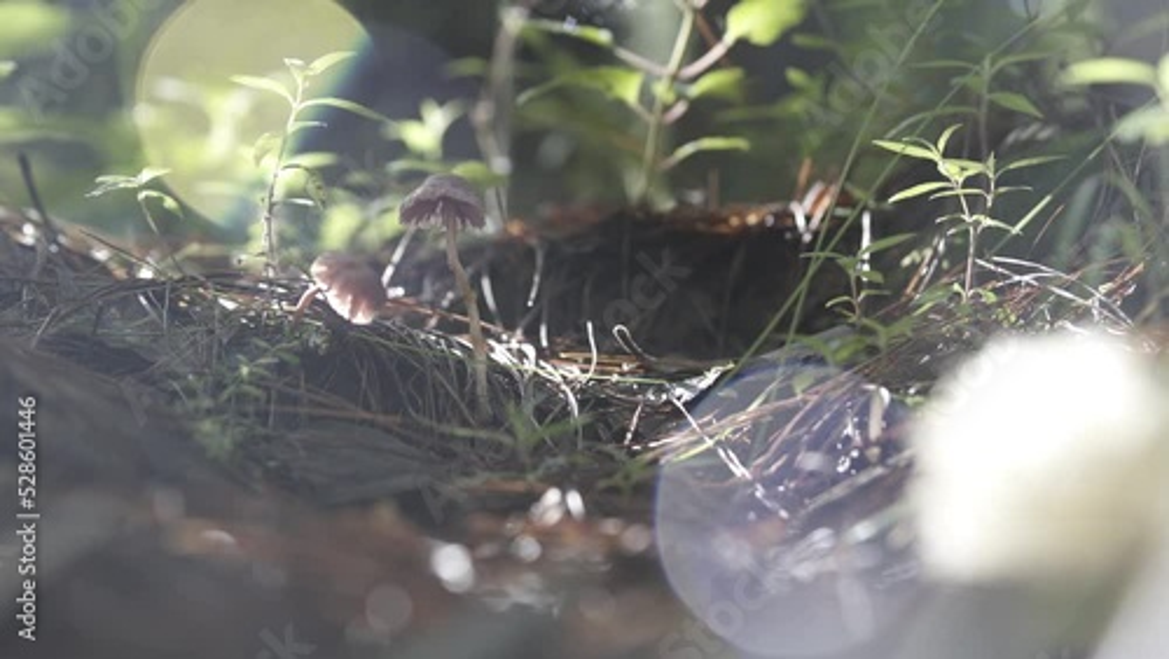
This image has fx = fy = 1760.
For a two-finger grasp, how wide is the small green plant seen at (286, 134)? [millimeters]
I'd put it at 34 mm.
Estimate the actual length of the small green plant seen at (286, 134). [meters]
Roughly 0.059 m.
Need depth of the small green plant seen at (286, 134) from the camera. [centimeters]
Close to 46.3 cm.
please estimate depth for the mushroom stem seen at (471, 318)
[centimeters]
The camera is 47.0 cm from the mushroom stem seen at (471, 318).
